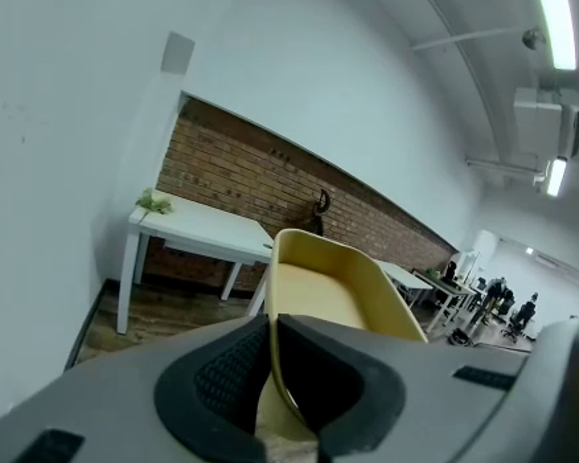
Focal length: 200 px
<question>I want to know how far the surface at (155, 74) is from the camera. Measure in centimeters.</question>
<answer>About 75.2cm from the camera.</answer>
<question>I'd like the distance from the camera to the surface at (422, 169). Measure in centimeters.</question>
<answer>It's 214.8cm away.</answer>
<question>Work out which of the surface at (148, 80) and the surface at (348, 62) is closer to the camera.</question>
<answer>The surface at (148, 80).</answer>
<question>Judge whether the surface at (93, 265) lies more than 30cm away from the camera. (yes/no)</question>
<answer>Yes</answer>
<question>What is the distance between the camera and the surface at (161, 201), in centimeters?</question>
<answer>The depth is 85.3cm.</answer>
